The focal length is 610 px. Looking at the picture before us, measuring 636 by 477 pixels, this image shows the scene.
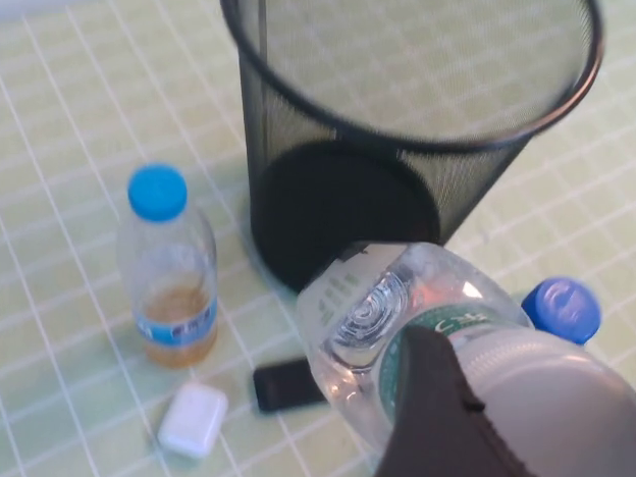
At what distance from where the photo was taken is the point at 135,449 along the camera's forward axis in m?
0.485

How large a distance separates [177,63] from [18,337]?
0.341 meters

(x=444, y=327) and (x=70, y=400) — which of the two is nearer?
(x=444, y=327)

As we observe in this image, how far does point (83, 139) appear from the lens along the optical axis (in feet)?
2.063

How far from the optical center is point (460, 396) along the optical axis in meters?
0.083

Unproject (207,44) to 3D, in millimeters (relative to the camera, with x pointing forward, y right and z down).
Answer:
(711, -127, -223)

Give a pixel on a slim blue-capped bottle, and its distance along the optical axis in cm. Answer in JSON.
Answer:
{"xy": [167, 268], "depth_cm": 38.1}

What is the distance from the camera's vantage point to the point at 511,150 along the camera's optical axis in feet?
1.223

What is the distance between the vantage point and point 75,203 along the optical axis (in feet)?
1.938

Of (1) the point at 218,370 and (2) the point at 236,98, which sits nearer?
(1) the point at 218,370

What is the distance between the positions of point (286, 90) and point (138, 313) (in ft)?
0.642

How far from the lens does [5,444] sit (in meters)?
0.478

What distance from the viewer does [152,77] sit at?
67.8 cm

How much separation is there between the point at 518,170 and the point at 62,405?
19.44 inches

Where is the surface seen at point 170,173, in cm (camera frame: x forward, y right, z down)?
(34.5, -8.3, -3.6)

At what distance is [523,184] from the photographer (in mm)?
651

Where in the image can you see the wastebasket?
(396, 116)

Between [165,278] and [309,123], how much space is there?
0.135 m

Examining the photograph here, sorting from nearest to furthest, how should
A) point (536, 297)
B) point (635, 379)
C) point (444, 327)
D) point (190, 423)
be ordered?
point (635, 379) < point (444, 327) < point (536, 297) < point (190, 423)
